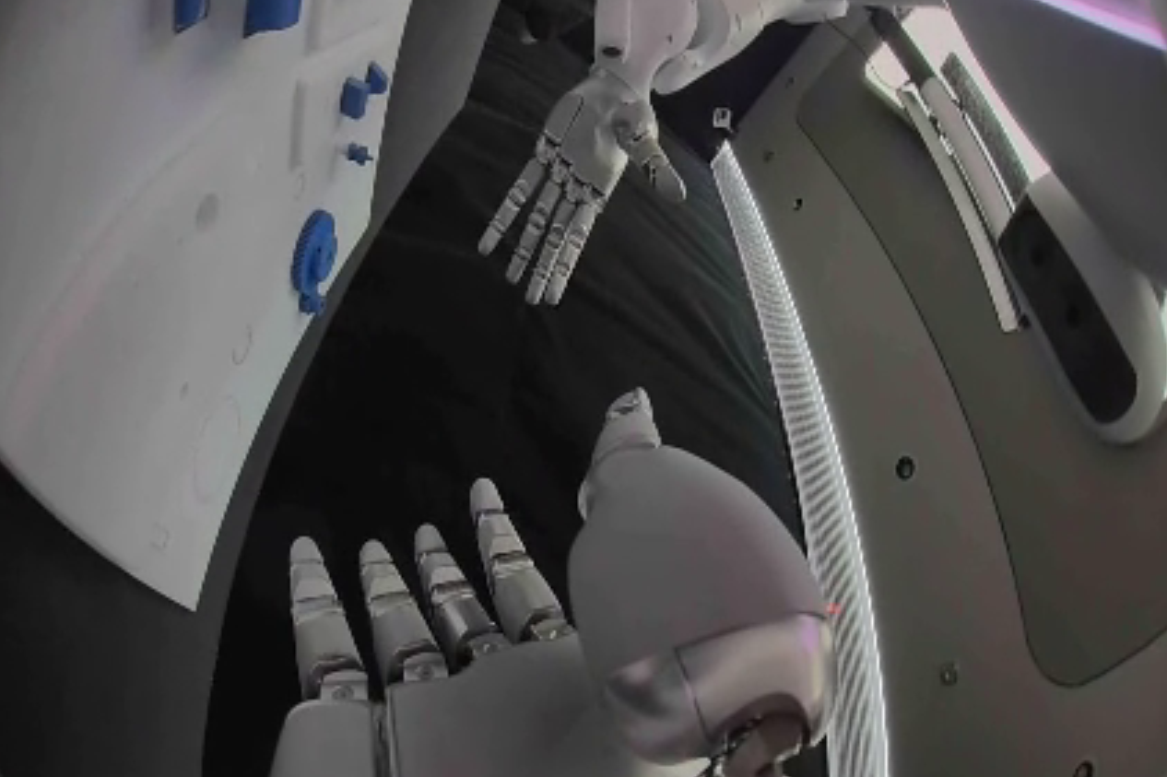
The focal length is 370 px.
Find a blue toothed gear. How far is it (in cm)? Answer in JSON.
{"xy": [316, 247], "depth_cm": 25.6}
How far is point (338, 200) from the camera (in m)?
0.287
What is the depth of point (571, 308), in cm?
109.9
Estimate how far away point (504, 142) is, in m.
1.274
